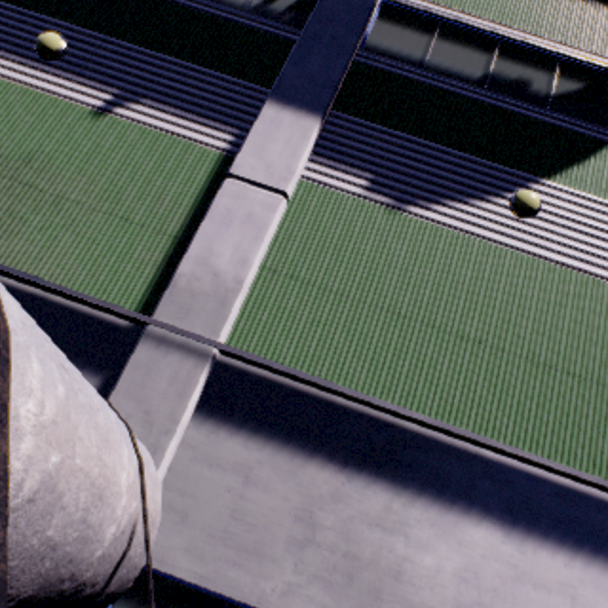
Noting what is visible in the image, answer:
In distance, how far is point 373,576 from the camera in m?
7.07

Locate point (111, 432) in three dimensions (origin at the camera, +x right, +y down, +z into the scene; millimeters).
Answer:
(-1363, 894, 4508)

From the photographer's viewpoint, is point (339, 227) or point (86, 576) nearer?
point (86, 576)

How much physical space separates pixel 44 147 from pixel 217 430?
5.05 metres

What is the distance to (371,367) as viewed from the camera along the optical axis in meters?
8.06

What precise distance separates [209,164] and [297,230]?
1.75m

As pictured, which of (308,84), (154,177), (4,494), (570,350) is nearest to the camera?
(4,494)

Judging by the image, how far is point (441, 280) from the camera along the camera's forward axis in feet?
28.3

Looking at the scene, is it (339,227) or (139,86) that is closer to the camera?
(339,227)

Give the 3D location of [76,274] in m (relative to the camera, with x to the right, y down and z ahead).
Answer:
(-3.04, -0.43, 8.38)

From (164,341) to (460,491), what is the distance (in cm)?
411

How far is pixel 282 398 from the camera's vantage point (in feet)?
25.7

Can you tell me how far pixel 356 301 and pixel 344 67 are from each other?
13.8 ft

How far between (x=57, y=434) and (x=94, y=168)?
21.9 ft

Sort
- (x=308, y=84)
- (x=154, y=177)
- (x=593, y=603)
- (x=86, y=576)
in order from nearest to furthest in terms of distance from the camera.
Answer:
(x=86, y=576) < (x=593, y=603) < (x=154, y=177) < (x=308, y=84)

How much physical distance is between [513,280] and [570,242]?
1212 millimetres

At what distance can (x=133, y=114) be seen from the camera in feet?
31.2

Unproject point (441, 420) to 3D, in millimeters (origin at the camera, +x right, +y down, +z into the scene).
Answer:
(1782, 1466, 7817)

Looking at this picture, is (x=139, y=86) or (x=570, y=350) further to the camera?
(x=139, y=86)

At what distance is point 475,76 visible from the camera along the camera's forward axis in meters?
10.4

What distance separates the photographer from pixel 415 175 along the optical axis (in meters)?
9.34

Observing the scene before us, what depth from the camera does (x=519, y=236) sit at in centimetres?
899

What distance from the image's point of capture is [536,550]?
23.8 feet
